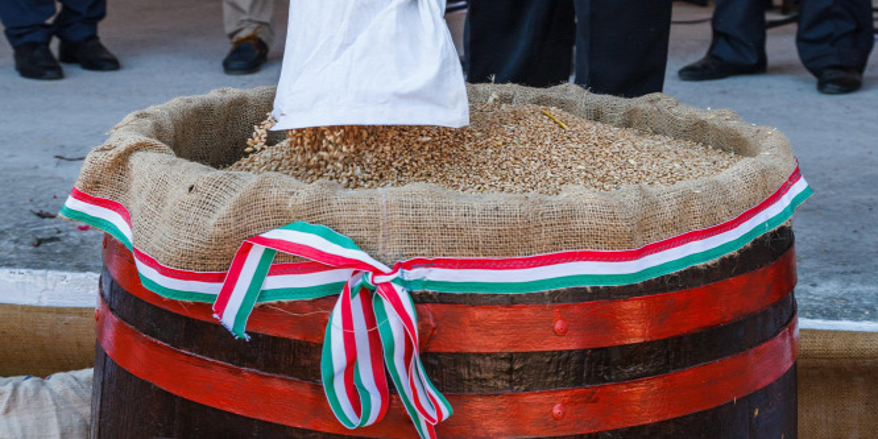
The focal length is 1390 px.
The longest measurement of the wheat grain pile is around 0.61 m.
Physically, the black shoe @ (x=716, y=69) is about 0.26 m in length.
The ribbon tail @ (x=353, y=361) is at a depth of 1.35 m.
